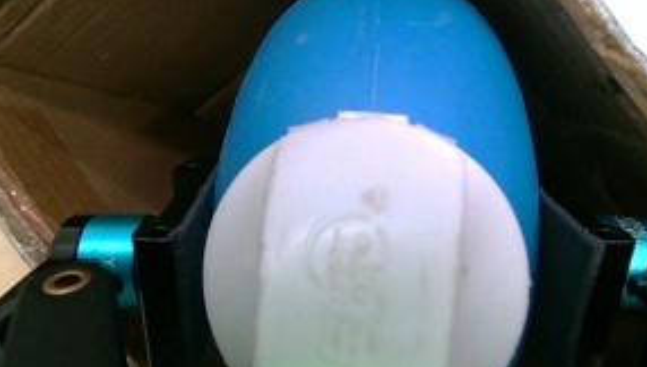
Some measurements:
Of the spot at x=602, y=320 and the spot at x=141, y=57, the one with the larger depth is the spot at x=141, y=57.
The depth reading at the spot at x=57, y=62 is 12.1 centimetres.
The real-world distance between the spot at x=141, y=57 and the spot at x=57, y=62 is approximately 3.2 centimetres.
